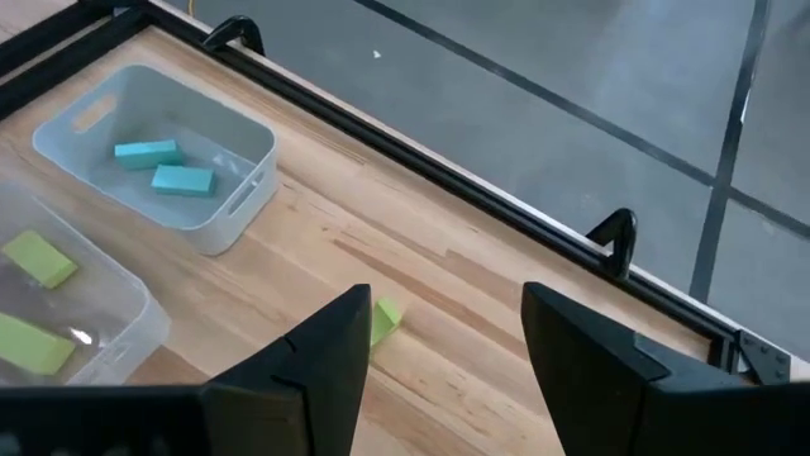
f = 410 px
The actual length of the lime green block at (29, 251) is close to 2.5 inches.
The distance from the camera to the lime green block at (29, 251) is 15.5 inches.
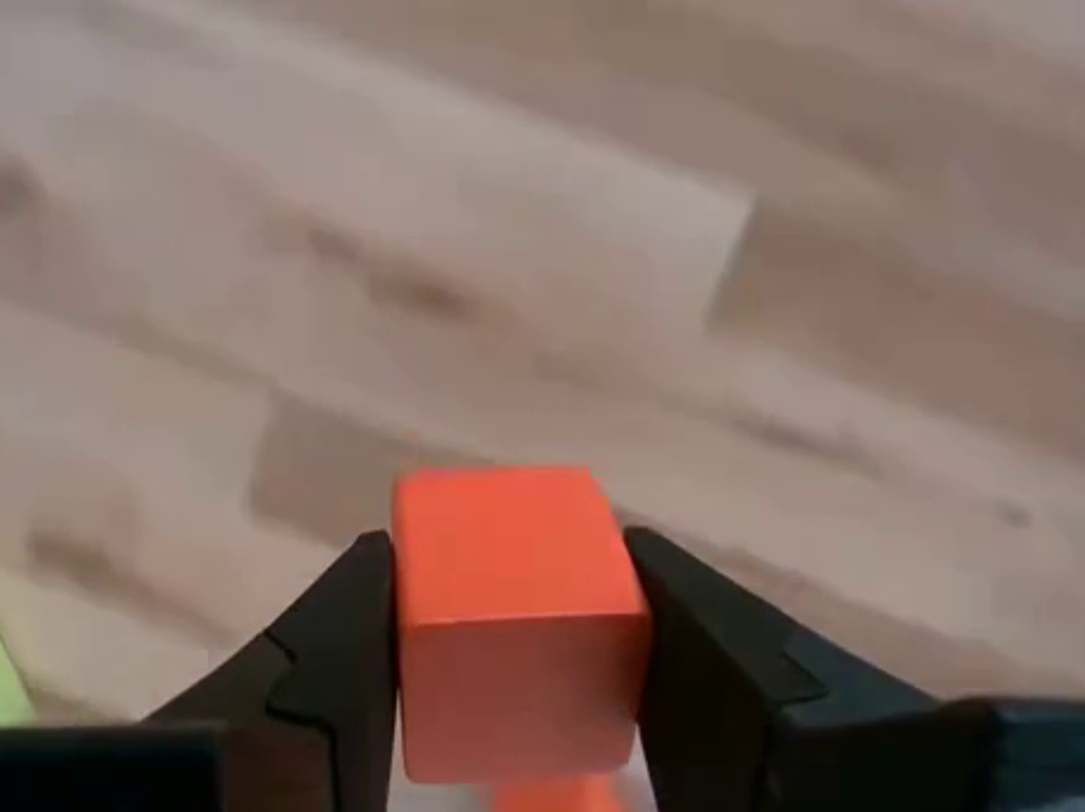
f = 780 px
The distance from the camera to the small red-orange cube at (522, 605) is 3.4 inches.
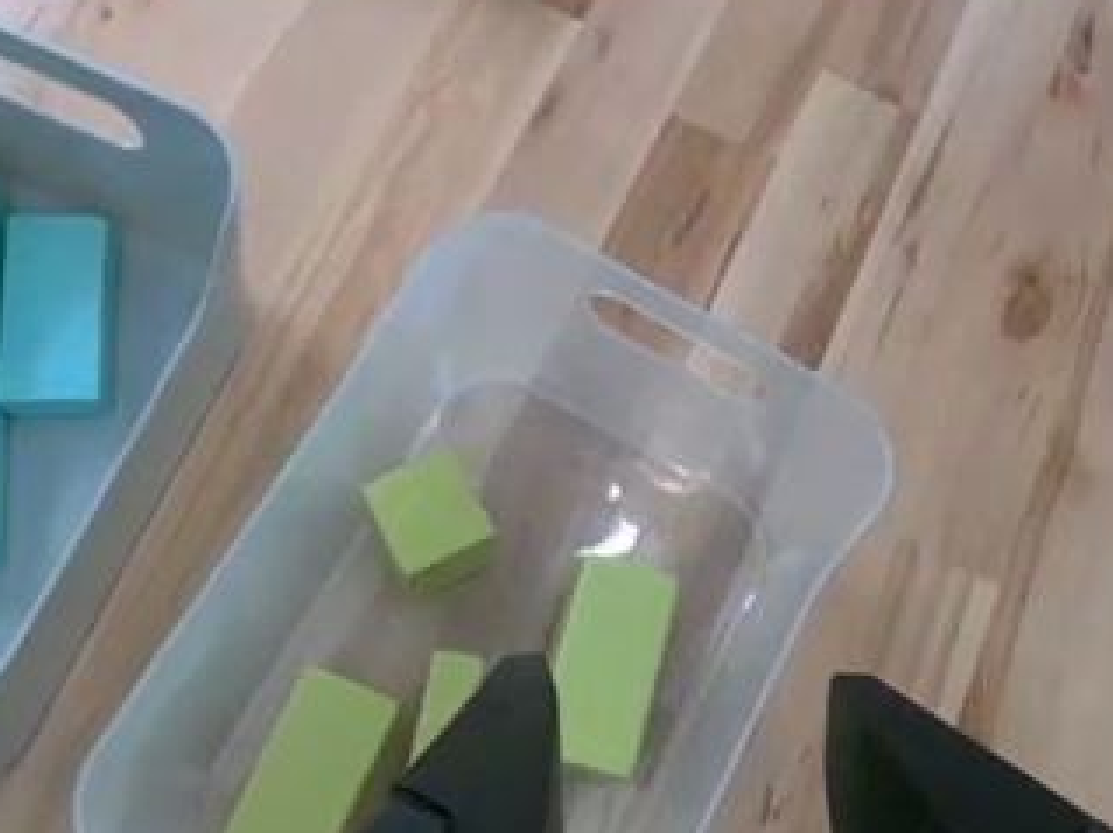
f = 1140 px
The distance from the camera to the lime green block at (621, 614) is 13.1 inches.
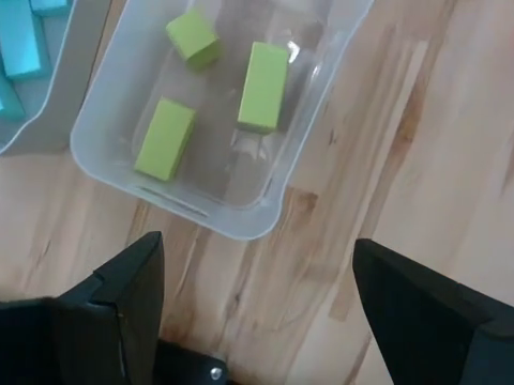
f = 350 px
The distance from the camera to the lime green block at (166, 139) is 10.9 inches.
